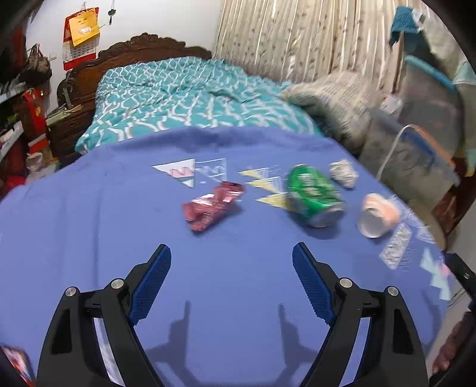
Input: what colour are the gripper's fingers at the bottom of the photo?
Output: they're black.
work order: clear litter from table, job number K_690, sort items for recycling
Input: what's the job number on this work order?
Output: K_690
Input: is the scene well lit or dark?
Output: well lit, with bright daylight
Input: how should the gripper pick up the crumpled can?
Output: close gently around its middle so it doesn't get crushed any more or slip away.
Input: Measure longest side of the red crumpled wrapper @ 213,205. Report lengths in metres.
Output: 0.087 m
